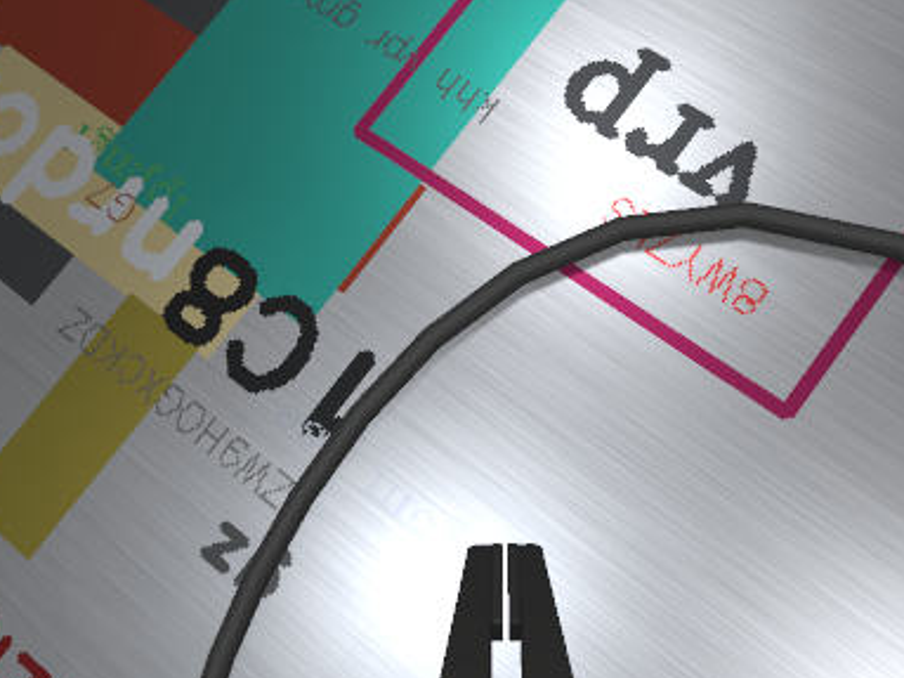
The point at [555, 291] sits fifteen centimetres from the camera.
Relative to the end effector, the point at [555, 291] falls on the right.
